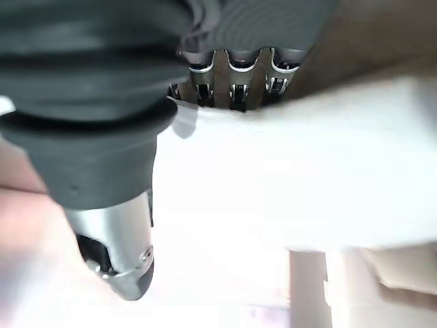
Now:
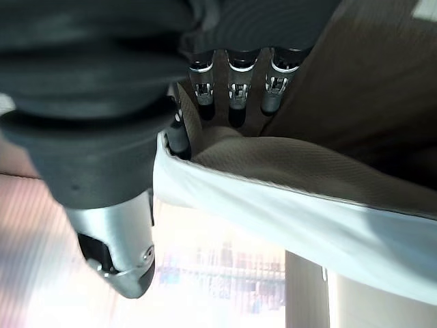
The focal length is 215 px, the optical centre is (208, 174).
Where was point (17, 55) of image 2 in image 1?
on the gripper
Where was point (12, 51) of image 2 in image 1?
on the gripper
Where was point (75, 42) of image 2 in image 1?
on the gripper
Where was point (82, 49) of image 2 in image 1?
on the gripper
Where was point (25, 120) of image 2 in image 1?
on the gripper
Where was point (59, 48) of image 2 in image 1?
on the gripper
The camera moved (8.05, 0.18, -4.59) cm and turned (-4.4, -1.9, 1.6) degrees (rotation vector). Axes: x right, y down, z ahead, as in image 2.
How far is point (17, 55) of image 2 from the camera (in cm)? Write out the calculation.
Same point in image 1: it moves with the camera, so can't triangulate
Estimated depth ≈ 9.4 cm
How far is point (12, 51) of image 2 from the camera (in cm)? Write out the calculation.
Same point in image 1: it moves with the camera, so can't triangulate
Estimated depth ≈ 9.4 cm
